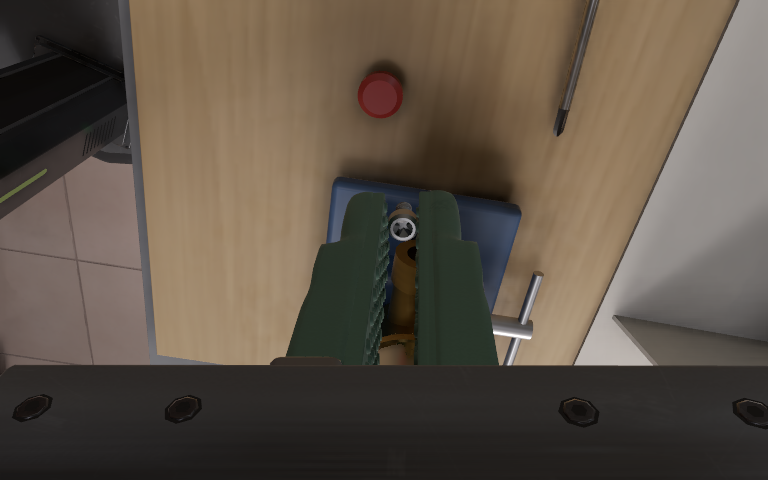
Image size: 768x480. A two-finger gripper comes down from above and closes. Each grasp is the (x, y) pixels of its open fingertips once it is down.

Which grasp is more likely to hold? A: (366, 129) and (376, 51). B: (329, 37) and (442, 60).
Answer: A

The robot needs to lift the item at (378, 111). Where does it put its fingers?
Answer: [[339, 80], [421, 105]]

